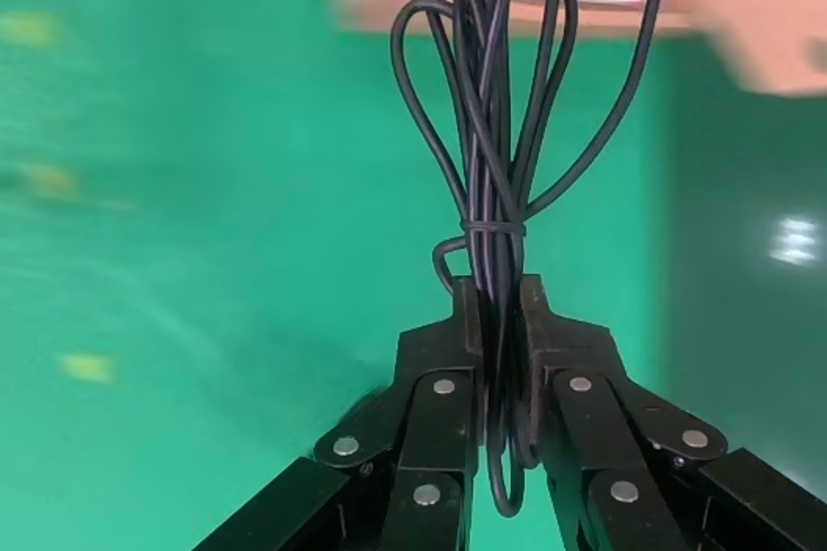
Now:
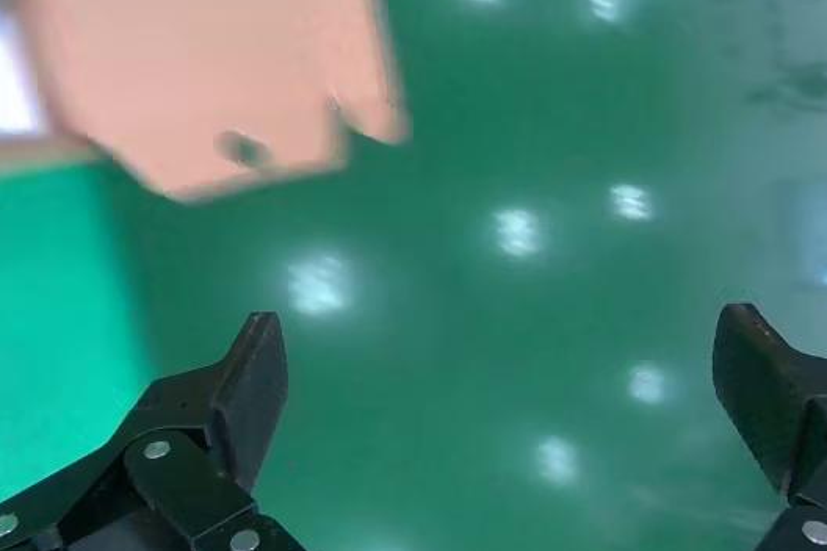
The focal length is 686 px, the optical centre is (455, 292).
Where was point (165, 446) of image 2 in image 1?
on the gripper
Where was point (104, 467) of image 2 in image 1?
on the gripper
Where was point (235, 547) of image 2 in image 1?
on the gripper
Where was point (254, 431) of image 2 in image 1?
on the gripper
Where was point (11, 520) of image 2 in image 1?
on the gripper
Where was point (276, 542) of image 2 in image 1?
on the gripper
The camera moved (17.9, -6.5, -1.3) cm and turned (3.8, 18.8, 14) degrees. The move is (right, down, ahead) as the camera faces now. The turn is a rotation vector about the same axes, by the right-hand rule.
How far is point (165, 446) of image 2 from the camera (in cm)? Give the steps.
In image 1: it moves with the camera, so can't triangulate
Estimated depth ≈ 10.2 cm
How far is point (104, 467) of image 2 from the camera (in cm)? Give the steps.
In image 1: it moves with the camera, so can't triangulate
Estimated depth ≈ 10.0 cm
